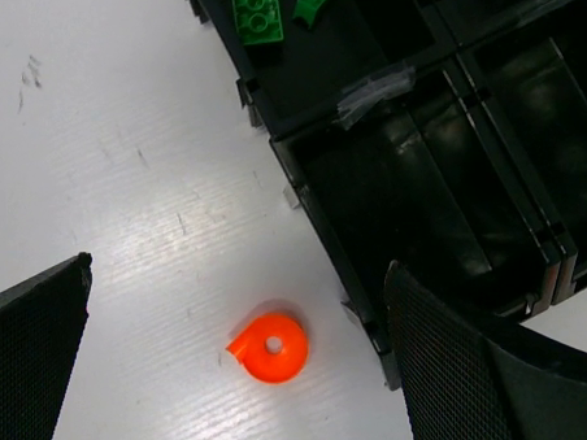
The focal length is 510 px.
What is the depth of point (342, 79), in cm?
37.3
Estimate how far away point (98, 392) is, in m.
0.368
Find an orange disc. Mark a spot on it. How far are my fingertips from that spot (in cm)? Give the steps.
Where the fingertips would meet: pixel (235, 267), depth ≈ 14.9 cm
Orange disc: pixel (273, 365), depth ≈ 35.3 cm
Forward = object depth - fingertip depth = 35.3 - 14.9 = 20.4 cm
Right of the fingertips ≈ 1.8 cm
Down from the fingertips ≈ 9.2 cm
Distance = sqrt(forward^2 + right^2 + down^2) = sqrt(20.4^2 + 1.8^2 + 9.2^2) = 22.5 cm
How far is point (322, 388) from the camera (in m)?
0.365
